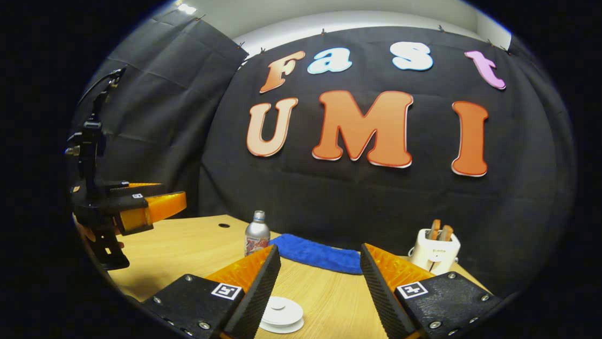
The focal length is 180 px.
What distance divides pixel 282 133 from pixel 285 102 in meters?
0.18

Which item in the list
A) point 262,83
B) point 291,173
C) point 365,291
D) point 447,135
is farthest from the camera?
point 262,83

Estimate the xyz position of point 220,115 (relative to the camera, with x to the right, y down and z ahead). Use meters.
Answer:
(-0.558, -0.413, 1.036)

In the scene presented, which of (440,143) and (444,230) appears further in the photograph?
(440,143)

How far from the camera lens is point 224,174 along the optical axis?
923mm

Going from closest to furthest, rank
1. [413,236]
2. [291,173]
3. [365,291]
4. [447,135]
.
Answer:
[365,291], [447,135], [413,236], [291,173]

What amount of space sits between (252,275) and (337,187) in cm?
52.4

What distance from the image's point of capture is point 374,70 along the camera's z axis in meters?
0.54

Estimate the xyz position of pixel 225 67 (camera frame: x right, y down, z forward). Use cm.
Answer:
(-60.8, -87.6, 100.5)

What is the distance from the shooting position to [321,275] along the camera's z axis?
391mm

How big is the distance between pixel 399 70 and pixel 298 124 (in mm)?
493

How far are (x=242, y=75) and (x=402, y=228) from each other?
4.631 ft

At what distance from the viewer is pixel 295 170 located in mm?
683

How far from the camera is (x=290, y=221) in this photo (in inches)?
26.60

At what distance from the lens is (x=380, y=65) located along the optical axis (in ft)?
1.72

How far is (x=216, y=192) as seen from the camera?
36.92 inches

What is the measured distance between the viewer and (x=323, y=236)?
1.981 ft

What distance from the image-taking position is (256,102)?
89.7cm

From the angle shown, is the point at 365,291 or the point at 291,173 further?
the point at 291,173

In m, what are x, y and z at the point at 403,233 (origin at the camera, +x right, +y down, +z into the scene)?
(0.341, 0.246, 0.465)

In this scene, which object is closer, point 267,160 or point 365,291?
point 365,291

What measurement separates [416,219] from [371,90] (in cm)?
54.1

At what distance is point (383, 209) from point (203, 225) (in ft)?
2.35
